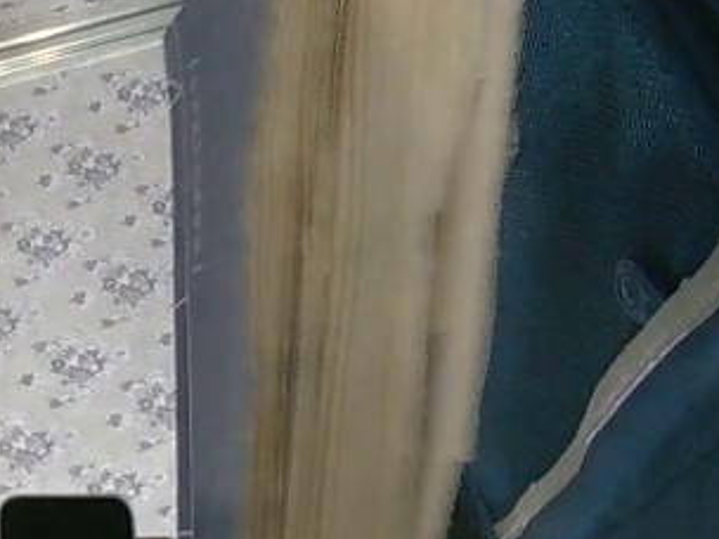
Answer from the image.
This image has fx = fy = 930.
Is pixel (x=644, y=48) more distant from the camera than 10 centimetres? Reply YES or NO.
YES
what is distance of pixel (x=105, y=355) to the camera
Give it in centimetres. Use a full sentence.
Relative to the camera, pixel (x=105, y=355) sits at a depth of 80.6 centimetres.
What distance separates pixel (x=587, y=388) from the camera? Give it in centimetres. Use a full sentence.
The distance from the camera to pixel (x=587, y=388) is 26.9 centimetres.
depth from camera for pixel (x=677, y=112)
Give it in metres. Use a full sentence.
The camera is separated from pixel (x=677, y=112) by 0.197 metres.
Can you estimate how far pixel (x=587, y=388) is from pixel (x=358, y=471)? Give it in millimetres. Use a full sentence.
From pixel (x=358, y=471) to pixel (x=587, y=388) it is 211 millimetres.
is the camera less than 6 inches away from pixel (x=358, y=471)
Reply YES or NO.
YES
